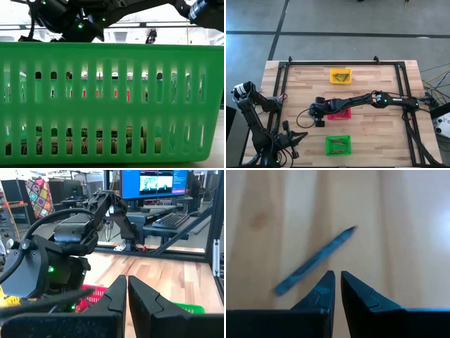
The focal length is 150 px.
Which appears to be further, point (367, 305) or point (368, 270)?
point (368, 270)

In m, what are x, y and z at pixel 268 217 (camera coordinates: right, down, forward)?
(-0.053, -0.028, 0.112)

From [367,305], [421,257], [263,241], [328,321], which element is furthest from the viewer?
[421,257]

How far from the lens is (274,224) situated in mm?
111

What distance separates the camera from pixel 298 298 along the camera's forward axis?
10.2cm

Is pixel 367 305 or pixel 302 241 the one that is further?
pixel 302 241

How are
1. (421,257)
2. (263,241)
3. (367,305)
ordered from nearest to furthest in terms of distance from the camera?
1. (367,305)
2. (263,241)
3. (421,257)

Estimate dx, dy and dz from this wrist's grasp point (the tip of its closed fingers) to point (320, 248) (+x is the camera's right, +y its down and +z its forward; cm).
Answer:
(-1.6, -2.3, 0.3)

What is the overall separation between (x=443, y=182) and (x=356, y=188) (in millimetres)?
88

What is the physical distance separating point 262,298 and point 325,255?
0.052m

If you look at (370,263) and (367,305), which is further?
(370,263)

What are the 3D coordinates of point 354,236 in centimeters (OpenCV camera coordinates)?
(1.2, -1.4, 12.1)

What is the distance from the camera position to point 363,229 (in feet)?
0.406

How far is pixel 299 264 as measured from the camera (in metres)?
0.106

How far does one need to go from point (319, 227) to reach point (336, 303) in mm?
59

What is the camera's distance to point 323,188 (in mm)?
127

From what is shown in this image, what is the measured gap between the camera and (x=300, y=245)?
111 mm

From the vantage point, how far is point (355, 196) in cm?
13.0

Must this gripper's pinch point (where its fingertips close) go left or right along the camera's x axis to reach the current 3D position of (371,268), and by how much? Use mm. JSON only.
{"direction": "right", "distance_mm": 23}

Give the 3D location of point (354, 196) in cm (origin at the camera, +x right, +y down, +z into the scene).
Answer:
(1.4, -4.9, 13.0)

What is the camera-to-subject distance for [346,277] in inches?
3.71

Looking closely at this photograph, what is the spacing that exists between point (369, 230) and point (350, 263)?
31mm

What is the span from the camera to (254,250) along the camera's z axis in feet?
0.339

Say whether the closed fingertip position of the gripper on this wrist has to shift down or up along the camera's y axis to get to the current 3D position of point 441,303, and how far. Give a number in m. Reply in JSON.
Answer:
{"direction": "down", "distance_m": 0.019}

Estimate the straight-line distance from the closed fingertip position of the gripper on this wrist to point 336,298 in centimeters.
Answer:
1.4

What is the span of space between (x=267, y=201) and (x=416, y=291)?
0.438 ft
